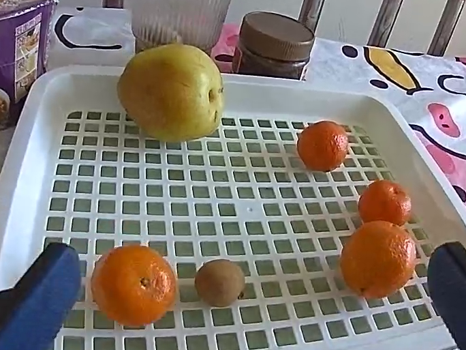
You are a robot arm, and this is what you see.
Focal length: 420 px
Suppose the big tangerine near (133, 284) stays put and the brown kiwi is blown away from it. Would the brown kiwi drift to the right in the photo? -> Yes.
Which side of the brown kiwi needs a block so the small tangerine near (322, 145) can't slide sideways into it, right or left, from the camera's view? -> Right.
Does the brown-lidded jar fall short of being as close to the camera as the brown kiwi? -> Yes.
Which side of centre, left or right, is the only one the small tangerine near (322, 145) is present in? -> Right.
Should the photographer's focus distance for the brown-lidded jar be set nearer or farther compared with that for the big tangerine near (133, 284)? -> Farther.
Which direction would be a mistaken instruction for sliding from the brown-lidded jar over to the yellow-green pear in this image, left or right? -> Right.
